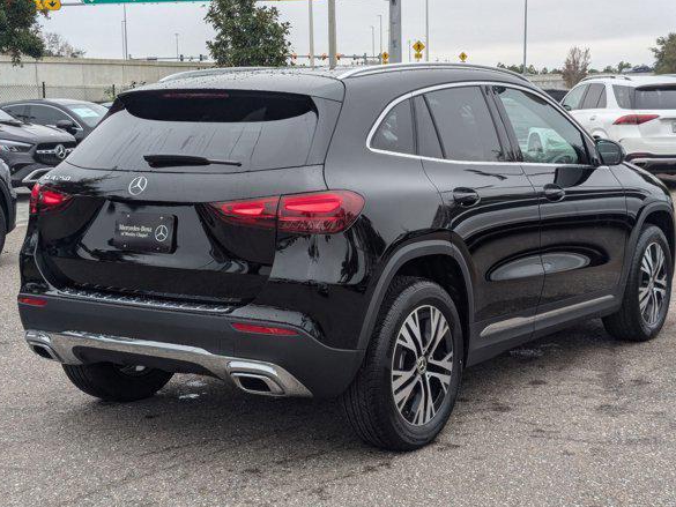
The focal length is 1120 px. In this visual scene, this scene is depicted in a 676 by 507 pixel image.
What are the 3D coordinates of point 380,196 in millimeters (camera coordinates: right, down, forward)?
(172, -228, 4527)

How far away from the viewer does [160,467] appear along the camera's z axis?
463cm

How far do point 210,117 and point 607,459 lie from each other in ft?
7.13

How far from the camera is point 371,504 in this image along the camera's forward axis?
13.7 feet

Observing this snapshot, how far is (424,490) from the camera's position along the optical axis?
432 cm

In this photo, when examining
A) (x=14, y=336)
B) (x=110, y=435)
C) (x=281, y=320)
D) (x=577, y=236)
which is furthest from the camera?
(x=14, y=336)

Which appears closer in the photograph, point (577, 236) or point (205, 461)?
point (205, 461)

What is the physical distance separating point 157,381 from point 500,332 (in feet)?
5.73

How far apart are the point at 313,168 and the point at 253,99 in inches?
18.2

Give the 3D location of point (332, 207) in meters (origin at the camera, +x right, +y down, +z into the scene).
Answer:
(-0.02, -0.18, 4.32)

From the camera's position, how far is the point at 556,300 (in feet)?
19.3

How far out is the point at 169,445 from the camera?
493 centimetres

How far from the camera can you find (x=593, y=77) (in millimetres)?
18644

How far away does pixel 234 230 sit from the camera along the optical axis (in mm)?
4389

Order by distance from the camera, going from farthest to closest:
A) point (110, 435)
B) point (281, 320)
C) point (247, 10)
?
point (247, 10)
point (110, 435)
point (281, 320)

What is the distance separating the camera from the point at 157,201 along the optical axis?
4531mm

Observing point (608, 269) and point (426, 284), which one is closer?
point (426, 284)

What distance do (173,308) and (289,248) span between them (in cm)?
54

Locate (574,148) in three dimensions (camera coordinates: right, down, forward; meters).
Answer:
(1.31, -0.58, 6.21)

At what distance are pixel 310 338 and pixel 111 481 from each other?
3.27 feet

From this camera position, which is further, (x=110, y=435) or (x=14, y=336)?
(x=14, y=336)

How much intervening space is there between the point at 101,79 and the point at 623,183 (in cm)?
5780

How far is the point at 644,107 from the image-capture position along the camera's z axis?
16922 millimetres
